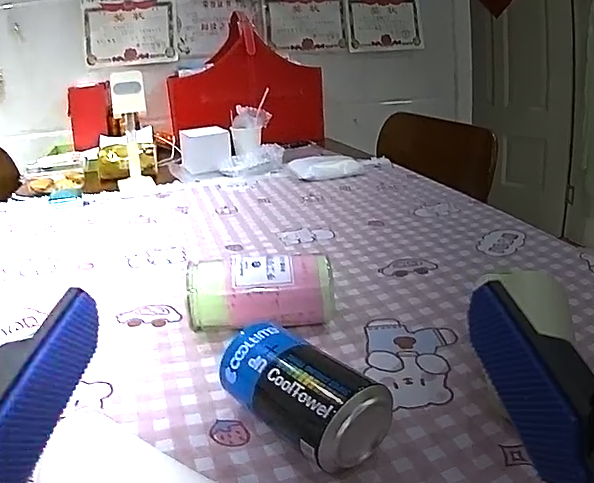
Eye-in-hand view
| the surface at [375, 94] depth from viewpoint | 62.7 inches |
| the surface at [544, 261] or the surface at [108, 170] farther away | The surface at [108, 170] |
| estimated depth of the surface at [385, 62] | 61.7 inches |
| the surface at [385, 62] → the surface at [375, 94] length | 4.5 inches |
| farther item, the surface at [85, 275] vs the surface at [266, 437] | The surface at [85, 275] |
